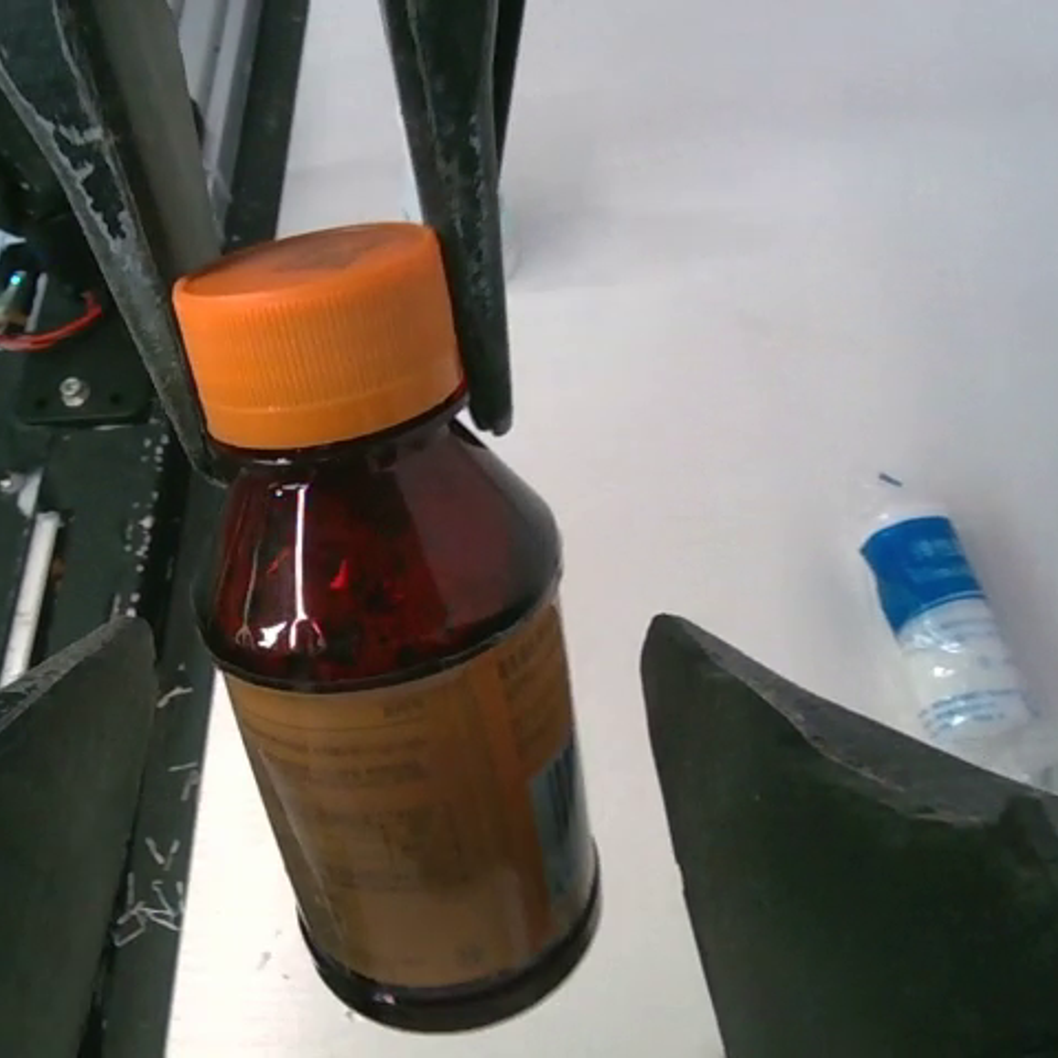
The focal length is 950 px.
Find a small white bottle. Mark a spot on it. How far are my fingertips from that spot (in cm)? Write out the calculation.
Where the fingertips would meet: at (397, 639), depth ≈ 14.9 cm
Small white bottle: at (975, 715), depth ≈ 31.0 cm
Ahead = object depth - fingertip depth = 31.0 - 14.9 = 16.1 cm
Right of the fingertips ≈ 18.8 cm
Down from the fingertips ≈ 4.4 cm
Total distance = √(ahead² + right² + down²) = √(16.1² + 18.8² + 4.4²) = 25.1 cm
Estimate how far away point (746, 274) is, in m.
0.425
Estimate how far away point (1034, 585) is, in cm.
34.9
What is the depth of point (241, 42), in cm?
55.4
